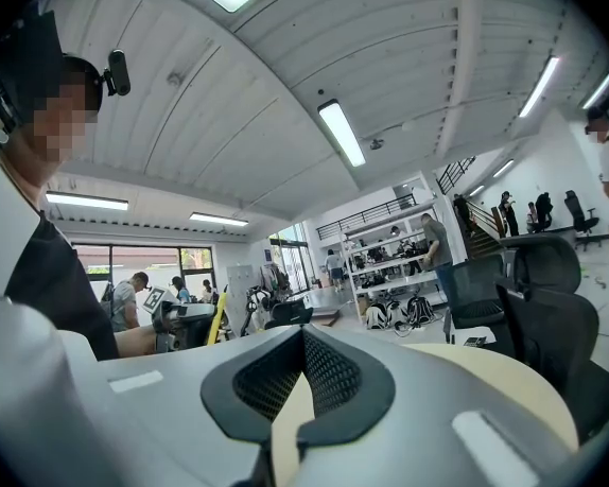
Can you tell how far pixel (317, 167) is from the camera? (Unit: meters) 2.604 m
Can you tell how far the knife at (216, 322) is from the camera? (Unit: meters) 0.278 m
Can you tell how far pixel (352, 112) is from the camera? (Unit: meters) 1.607 m
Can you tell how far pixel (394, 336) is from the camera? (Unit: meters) 1.994 m
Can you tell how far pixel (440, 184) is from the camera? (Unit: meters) 6.267 m
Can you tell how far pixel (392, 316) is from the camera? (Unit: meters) 2.322 m
